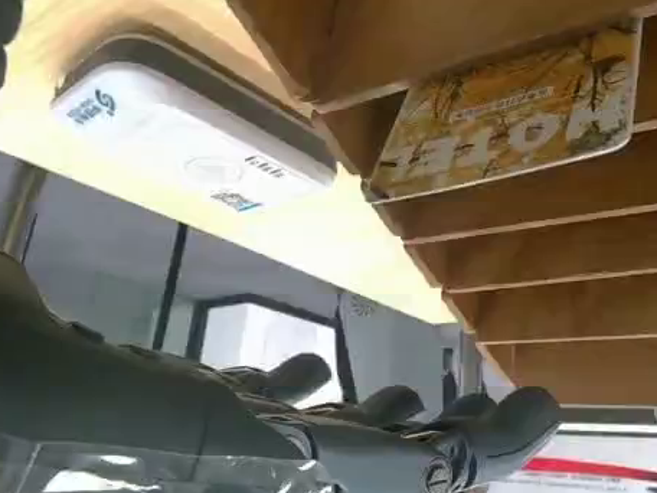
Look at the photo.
Input: What distance is the spot at pixel <516, 327> from the camera at? Tell me briefly.
Output: From the lens, the spot at pixel <516, 327> is about 20.9 cm away.
Input: For this image, determine the depth of the card at <507, 111>. Tell me briefly.
Output: The distance between the lens and the card at <507, 111> is 12.3 cm.
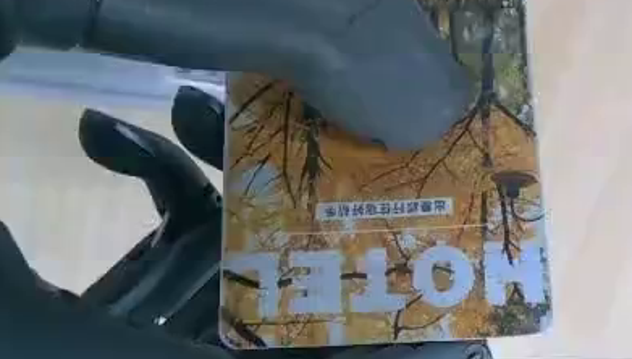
Input: What distance is the spot at pixel <464, 283> from the camera at? Tell me briefly.
Output: From the lens, the spot at pixel <464, 283> is about 11.3 cm away.
Input: For this image, determine the depth of the spot at pixel <269, 304>. Tell me briefly.
Output: The distance between the lens and the spot at pixel <269, 304> is 11.7 cm.
